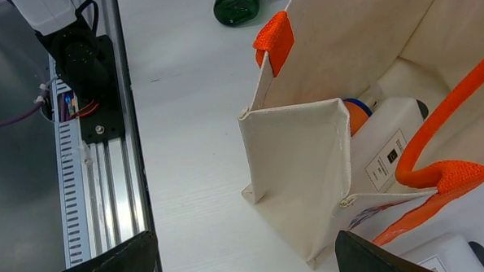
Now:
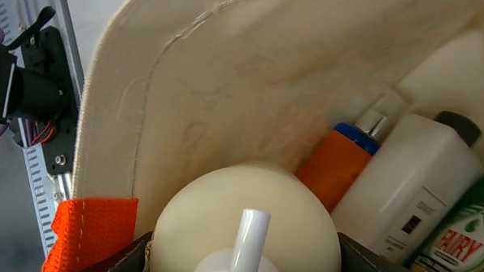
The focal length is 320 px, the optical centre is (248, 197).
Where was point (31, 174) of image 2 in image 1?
[60, 145]
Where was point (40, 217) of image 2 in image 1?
[62, 181]
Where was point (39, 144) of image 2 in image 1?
[76, 118]
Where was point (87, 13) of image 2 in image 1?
[142, 31]
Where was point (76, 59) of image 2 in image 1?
[126, 60]
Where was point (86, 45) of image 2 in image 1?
[138, 51]
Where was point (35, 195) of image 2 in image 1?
[61, 162]
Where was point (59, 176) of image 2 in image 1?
[92, 145]
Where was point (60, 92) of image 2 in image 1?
[111, 79]
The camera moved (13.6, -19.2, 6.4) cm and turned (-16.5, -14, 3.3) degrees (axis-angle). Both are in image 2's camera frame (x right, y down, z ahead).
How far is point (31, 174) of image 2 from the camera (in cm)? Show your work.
Match in image 1: (60, 145)
Lens distortion: small
With the camera's turn undone = (60, 145) rotated by (16.5, 14, -3.3) degrees = (138, 63)
Shift in y = 63 - 174 = -111 px
Pixels from centre = 63 - 197 = -134 px
Depth = (focal length × move down - pixels from centre × move ahead) / shift = (320 × (-19.2) - (-134) × 6.4) / (-111) = (-6144 - (-857.6)) / (-111) = -5286.4 / (-111) = 47.6 cm
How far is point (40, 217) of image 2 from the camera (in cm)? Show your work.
Match in image 1: (62, 181)
Lens distortion: small
With the camera's turn undone = (62, 181) rotated by (16.5, 14, -3.3) degrees = (146, 99)
Shift in y = 99 - 217 = -118 px
Pixels from centre = 99 - 197 = -98 px
Depth = (focal length × move down - pixels from centre × move ahead) / shift = (320 × (-19.2) - (-98) × 6.4) / (-118) = (-6144 - (-627.2)) / (-118) = -5516.8 / (-118) = 46.8 cm
